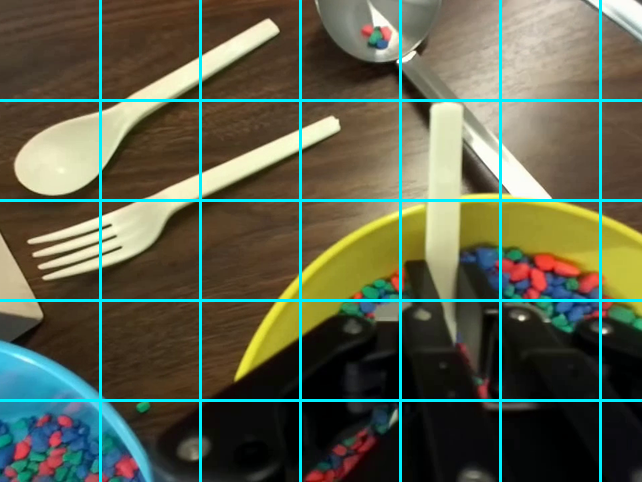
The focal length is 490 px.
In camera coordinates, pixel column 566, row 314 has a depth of 17.7 centimeters.
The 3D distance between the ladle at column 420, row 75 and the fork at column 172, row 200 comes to 13.5 centimeters.
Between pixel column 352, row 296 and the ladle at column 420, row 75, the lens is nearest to pixel column 352, row 296.
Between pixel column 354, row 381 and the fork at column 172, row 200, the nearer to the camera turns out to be pixel column 354, row 381.
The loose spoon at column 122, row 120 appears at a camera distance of 24.8 centimeters.
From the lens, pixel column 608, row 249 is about 16.5 centimeters away.
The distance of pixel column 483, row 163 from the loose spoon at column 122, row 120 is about 17.5 centimeters.
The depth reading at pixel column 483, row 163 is 22.0 centimeters.
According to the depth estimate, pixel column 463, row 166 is 23.7 centimeters from the camera.
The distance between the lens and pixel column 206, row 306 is 22.9 centimeters.
